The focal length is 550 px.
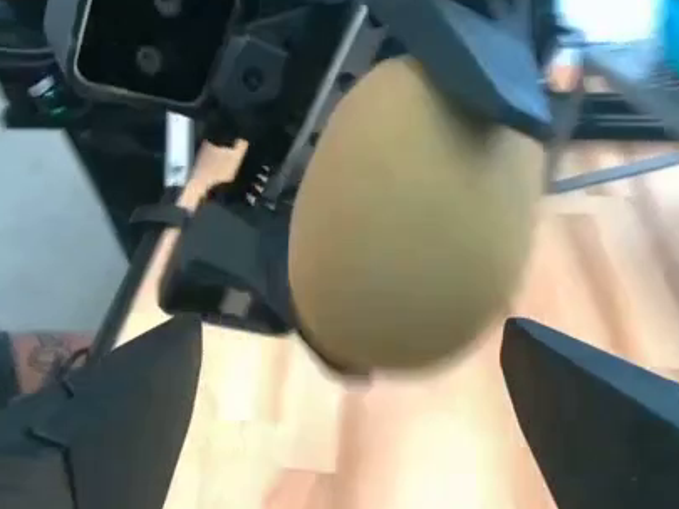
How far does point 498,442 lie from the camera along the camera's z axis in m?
0.389

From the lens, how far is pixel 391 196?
10.7cm

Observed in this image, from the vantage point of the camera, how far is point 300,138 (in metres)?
0.167

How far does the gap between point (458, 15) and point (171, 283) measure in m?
0.127

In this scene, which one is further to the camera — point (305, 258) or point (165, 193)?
point (165, 193)

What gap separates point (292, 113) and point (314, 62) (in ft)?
0.054

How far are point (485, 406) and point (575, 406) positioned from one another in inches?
13.54

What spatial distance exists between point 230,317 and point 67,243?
178.6 centimetres

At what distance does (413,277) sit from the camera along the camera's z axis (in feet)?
0.365

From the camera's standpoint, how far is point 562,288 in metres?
0.484

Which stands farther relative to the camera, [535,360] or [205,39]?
[205,39]

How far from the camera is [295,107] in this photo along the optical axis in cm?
16.5

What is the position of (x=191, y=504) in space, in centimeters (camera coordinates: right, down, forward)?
(-9.9, 16.8, 36.1)

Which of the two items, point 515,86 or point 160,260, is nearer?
point 515,86

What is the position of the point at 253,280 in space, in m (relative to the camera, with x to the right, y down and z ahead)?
(-0.024, 0.007, 0.153)

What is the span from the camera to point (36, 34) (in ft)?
2.012

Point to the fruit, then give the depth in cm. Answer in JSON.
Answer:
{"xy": [416, 213], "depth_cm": 10.8}

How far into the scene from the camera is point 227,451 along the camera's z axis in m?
0.387
